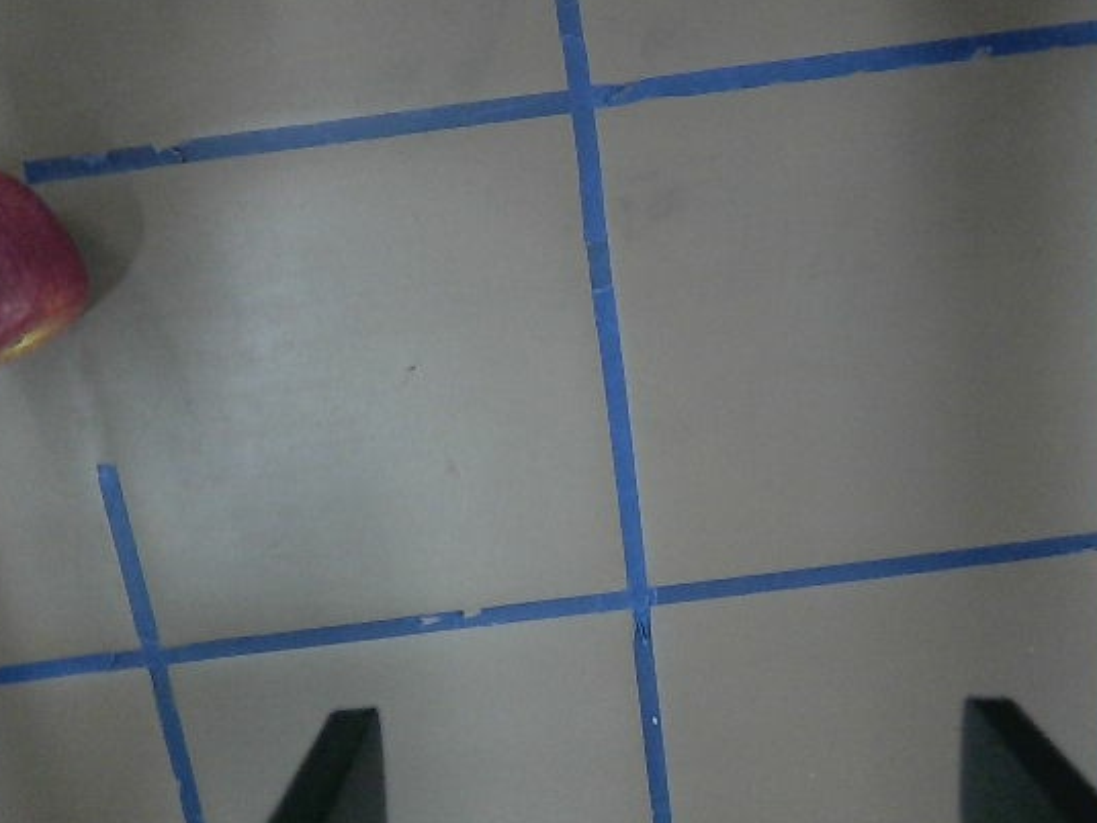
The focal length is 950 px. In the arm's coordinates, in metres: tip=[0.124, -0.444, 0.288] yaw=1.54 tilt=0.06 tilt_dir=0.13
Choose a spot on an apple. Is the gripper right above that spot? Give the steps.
Apple: at (11, 273)
Spot straight below the gripper: (616, 399)
Offset right in the picture ≈ -0.237 m
Offset up in the picture ≈ 0.070 m
Picture right, in the arm's axes = (cos(yaw), sin(yaw)) = (cos(1.54), sin(1.54)) = (0.031, 1.000)
Picture up, in the arm's axes = (-sin(yaw), cos(yaw)) = (-1.000, 0.031)
Move = offset right × picture right + offset up × picture up = -0.237 × (0.031, 1.000) + 0.070 × (-1.000, 0.031) = (-0.077, -0.235) m
New position = tip + move = (0.124, -0.444) + (-0.077, -0.235) = (0.047, -0.679) m
Length of the move = √((-0.077)² + (-0.235)²) = 0.247 m
Lined up (within 0.02 m)? 0.247 ≥ 0.02, so no
